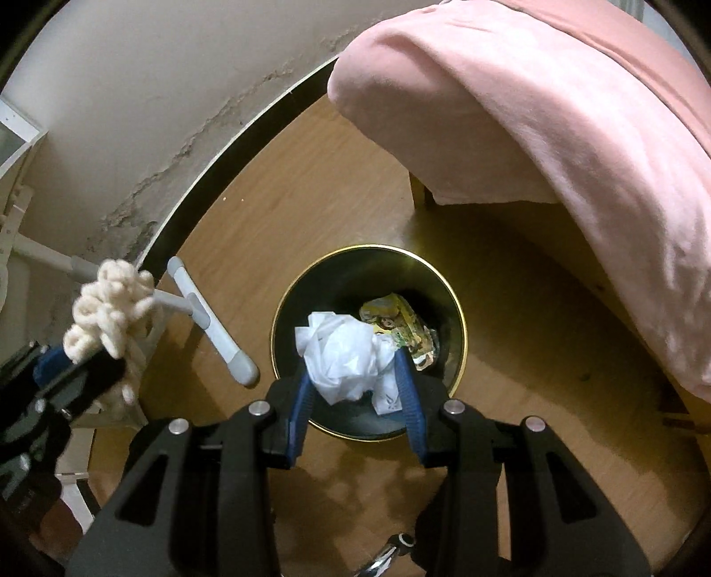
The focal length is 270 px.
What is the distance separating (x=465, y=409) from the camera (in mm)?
74

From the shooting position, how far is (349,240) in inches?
24.31

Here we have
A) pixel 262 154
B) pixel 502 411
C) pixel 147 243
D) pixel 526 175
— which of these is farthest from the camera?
pixel 262 154

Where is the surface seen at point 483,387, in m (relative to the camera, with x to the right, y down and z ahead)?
(0.248, 0.188, 0.472)

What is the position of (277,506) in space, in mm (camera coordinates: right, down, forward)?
(-198, 535, 500)

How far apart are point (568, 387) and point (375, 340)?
0.564 meters

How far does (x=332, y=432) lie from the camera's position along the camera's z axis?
0.285m

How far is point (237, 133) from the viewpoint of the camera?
27.35 inches

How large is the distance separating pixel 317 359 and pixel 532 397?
53.1 cm

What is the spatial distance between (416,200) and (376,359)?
544 mm

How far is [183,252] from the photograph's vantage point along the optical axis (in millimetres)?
760

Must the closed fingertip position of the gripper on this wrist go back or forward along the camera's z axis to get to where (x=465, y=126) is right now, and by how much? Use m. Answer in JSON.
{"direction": "forward", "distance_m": 0.058}

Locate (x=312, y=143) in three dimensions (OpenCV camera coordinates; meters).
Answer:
(-0.136, -0.451, 0.738)

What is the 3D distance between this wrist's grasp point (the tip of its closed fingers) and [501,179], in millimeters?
215

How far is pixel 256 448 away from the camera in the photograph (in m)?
0.060

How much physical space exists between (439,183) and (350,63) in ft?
0.562

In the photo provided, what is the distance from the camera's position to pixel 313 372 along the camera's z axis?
4.05 inches

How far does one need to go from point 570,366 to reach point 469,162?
0.484 metres

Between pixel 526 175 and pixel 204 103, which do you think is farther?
pixel 204 103

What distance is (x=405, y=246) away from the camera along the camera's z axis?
583 mm

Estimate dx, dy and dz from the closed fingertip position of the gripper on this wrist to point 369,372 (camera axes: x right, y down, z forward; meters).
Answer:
(0.004, -0.006, -0.028)

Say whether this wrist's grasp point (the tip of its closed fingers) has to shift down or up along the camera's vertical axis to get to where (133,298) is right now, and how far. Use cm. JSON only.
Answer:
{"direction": "up", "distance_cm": 3.4}

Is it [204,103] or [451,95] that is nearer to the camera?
[451,95]

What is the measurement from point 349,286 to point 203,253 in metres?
0.553

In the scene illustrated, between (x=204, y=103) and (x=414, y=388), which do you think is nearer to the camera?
(x=414, y=388)

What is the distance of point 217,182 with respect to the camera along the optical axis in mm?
749

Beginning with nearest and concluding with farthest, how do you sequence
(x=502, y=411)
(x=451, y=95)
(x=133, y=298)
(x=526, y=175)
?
(x=133, y=298), (x=451, y=95), (x=526, y=175), (x=502, y=411)
